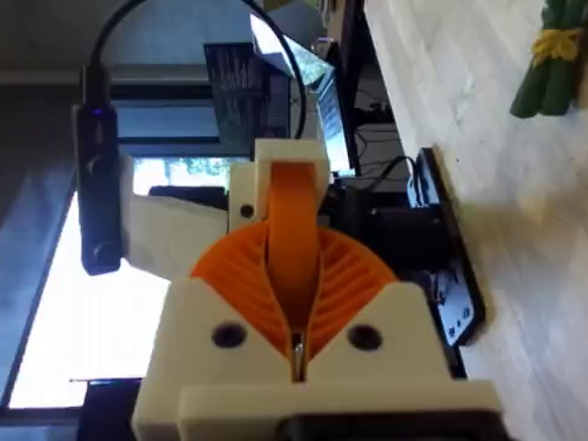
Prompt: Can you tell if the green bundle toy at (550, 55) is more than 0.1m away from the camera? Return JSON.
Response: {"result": true}

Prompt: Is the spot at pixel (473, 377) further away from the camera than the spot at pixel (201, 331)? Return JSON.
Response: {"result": true}

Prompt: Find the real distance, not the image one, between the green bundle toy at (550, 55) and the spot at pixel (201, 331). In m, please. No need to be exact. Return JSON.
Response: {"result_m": 0.25}

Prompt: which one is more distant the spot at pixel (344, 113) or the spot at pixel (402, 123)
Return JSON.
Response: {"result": "spot at pixel (344, 113)"}

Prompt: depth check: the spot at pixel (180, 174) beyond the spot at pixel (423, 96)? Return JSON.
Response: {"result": true}

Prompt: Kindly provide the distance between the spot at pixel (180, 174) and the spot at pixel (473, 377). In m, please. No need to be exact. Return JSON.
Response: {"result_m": 3.89}

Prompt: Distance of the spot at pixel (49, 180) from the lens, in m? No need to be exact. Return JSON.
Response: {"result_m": 3.55}

